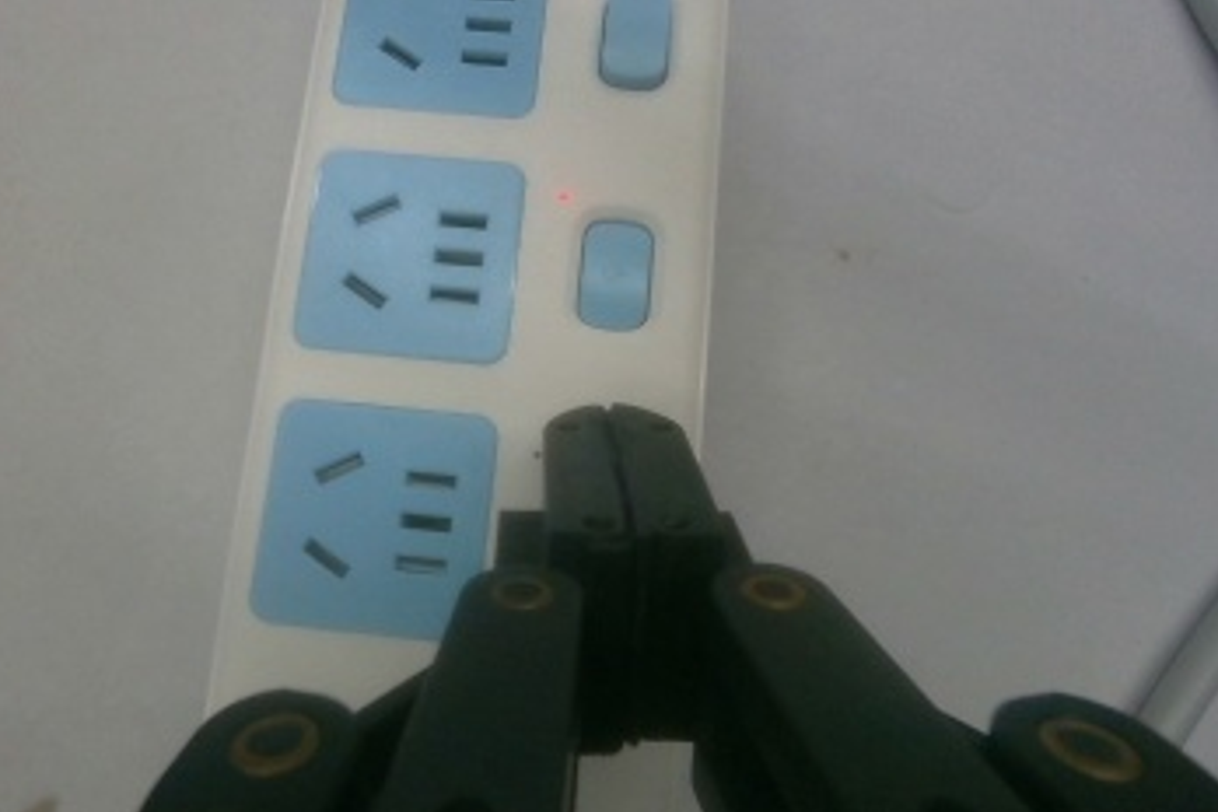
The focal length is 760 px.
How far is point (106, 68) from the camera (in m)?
0.16
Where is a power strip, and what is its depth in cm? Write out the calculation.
Position in the image: (323, 274)
Opposite edges: (268, 327), (702, 383)
Size in the image = √((702 - 268)² + (383 - 327)²) = 438 px
Actual size ≈ 6.9 cm
Distance from the camera = focal length · actual size / size in the image = 760 · 6.9 / 438 = 12.0 cm
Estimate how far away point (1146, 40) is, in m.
0.16
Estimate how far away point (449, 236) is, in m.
0.12
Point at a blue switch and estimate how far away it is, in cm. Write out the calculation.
Position in the image: (614, 271)
Opposite edges: (616, 222), (616, 330)
Size in the image = 330 - 222 = 108 px
Actual size ≈ 1.8 cm
Distance from the camera = focal length · actual size / size in the image = 760 · 1.8 / 108 = 12.7 cm
